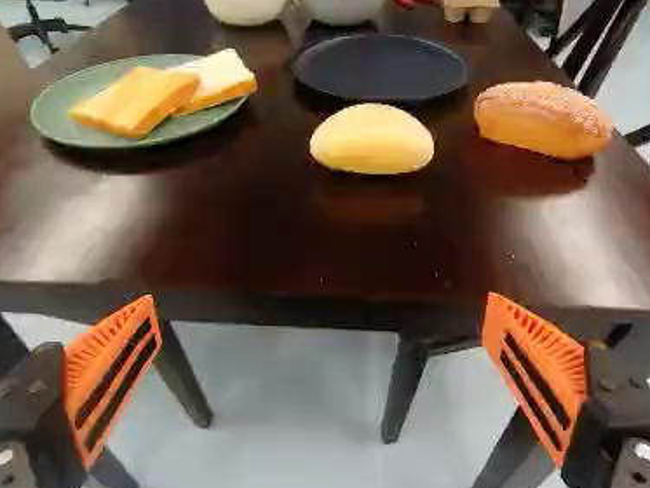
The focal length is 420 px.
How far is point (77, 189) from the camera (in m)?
0.40
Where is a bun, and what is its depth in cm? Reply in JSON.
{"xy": [370, 142], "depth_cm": 38.3}
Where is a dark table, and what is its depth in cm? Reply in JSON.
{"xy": [253, 227], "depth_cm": 35.3}
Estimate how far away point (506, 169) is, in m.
0.42
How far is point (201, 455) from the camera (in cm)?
86.5
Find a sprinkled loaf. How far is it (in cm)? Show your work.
Location: (542, 119)
Endpoints: (535, 151), (552, 84)
Size in the image = sqrt((552 - 535)^2 + (151 - 84)^2) = 69 px
Real size: about 7.1 cm
Distance from the camera = focal length * real size / size in the image = 420 * 7.1 / 69 = 43.2 cm
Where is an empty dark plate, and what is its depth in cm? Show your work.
Location: (379, 65)
Endpoints: (293, 67), (466, 67)
Size in the image = 466 - 293 = 173 px
Real size: about 24.6 cm
Distance from the camera = focal length * real size / size in the image = 420 * 24.6 / 173 = 59.7 cm
